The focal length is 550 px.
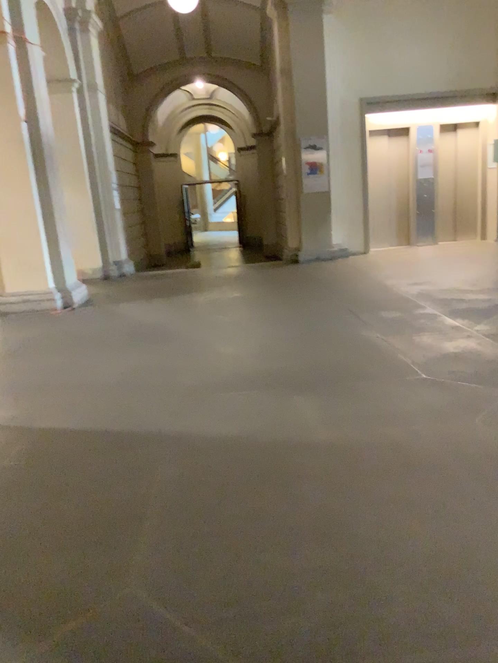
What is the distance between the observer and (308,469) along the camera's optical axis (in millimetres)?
2482

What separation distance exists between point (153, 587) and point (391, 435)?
1.43 m

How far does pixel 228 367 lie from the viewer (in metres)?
4.00

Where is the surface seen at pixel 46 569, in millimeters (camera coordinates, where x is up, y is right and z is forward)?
(-858, -702, 1920)

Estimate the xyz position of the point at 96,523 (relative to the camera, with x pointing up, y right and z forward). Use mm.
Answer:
(-787, -600, 2174)

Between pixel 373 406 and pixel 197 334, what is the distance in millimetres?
2217

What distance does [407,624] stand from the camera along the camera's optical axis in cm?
156

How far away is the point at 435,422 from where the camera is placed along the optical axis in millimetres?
2838

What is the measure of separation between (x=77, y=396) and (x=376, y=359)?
6.78 ft

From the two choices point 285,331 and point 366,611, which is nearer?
point 366,611

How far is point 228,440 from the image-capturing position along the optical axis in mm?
2857

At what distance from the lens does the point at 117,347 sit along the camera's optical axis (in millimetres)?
4750

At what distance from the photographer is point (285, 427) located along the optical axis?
2945 mm

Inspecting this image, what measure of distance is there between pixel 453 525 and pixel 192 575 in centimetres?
94

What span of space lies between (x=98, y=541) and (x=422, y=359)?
8.43 ft

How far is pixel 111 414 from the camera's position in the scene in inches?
130

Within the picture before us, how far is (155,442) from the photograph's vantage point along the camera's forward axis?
9.47ft

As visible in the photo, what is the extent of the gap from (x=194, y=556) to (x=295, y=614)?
443 millimetres

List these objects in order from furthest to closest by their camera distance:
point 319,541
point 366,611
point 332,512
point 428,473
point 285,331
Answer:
point 285,331 → point 428,473 → point 332,512 → point 319,541 → point 366,611

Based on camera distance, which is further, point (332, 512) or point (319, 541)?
point (332, 512)

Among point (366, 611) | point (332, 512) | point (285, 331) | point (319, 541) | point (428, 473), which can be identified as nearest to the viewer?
point (366, 611)

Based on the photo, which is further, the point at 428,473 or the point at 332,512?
the point at 428,473

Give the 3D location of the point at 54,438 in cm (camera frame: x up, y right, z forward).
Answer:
(-63, -107, 304)
